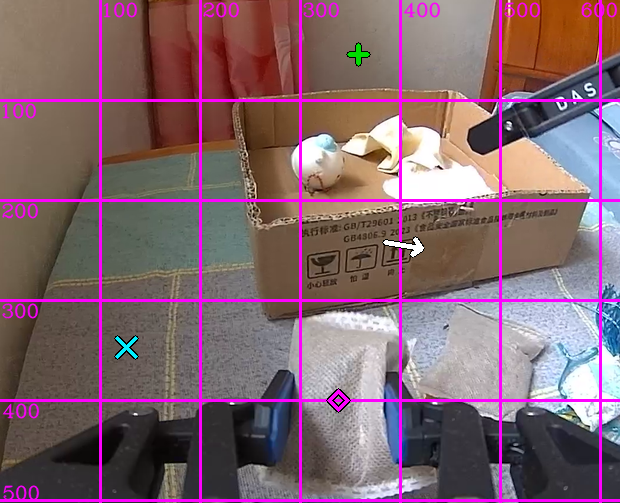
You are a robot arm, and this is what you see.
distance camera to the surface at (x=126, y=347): 27.0 cm.
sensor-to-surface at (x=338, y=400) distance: 14.0 cm.
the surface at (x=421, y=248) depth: 27.9 cm.
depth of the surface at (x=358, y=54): 122.5 cm.
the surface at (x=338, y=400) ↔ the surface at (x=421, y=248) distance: 16.1 cm.
